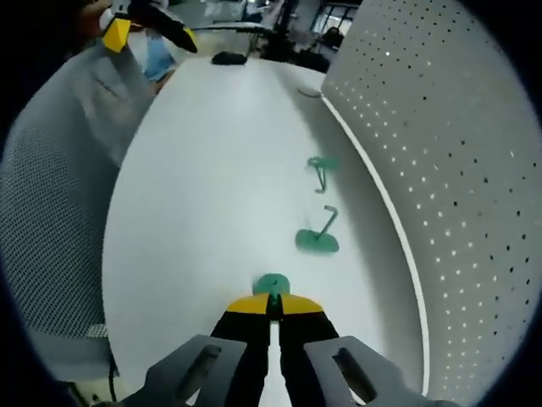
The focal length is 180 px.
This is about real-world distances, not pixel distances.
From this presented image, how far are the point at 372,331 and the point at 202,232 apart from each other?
0.20 meters

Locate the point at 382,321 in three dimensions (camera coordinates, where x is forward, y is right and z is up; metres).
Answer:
(0.147, 0.123, -0.127)

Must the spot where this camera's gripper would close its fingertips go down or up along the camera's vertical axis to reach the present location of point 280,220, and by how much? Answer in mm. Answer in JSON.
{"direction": "up", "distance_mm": 44}

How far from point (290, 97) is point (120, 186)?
0.33 m

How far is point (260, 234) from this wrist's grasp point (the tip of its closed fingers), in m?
0.06

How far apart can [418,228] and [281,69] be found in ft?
1.75

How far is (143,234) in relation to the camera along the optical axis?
0.13 meters

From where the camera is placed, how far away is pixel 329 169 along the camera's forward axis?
23.2cm

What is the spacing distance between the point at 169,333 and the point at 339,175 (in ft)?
0.87

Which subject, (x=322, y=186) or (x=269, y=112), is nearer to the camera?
(x=322, y=186)

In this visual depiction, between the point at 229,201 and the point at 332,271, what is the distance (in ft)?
0.41

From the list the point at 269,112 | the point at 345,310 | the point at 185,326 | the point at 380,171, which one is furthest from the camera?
the point at 269,112

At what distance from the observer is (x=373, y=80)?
0.20 metres

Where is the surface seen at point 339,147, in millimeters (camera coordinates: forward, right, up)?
(266, 105, 102)

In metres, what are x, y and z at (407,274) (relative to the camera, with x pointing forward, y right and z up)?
(0.185, 0.183, -0.089)

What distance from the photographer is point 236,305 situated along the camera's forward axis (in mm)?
86

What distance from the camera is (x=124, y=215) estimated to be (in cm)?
13.5

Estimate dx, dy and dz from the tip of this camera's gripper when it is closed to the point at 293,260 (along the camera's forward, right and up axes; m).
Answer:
(0.033, 0.006, 0.008)

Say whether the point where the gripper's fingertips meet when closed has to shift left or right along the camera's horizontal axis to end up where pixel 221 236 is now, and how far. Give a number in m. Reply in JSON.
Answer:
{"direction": "left", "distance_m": 0.059}

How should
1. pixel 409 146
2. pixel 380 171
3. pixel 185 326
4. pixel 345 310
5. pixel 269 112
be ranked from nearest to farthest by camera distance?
pixel 185 326, pixel 345 310, pixel 409 146, pixel 380 171, pixel 269 112

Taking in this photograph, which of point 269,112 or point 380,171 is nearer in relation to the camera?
point 380,171

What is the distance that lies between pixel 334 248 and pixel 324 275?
2.9 cm

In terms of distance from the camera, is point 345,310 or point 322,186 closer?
point 345,310

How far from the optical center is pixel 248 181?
191mm

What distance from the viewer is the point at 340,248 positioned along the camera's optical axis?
7.03 inches

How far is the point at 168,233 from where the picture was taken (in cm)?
14.3

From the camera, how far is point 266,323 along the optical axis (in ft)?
0.23
